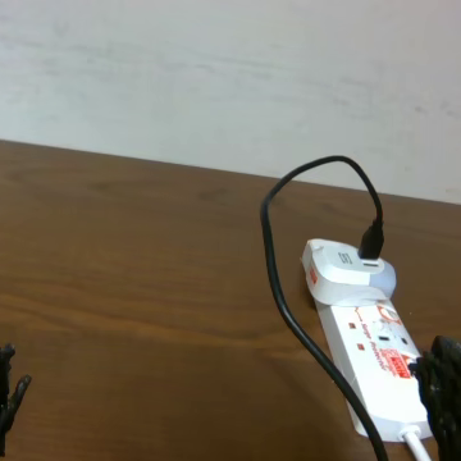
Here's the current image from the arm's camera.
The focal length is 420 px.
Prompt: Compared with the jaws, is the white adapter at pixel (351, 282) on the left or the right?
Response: right

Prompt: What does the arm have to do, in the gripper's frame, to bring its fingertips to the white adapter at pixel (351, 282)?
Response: right 116 mm, then down 107 mm, then forward 215 mm

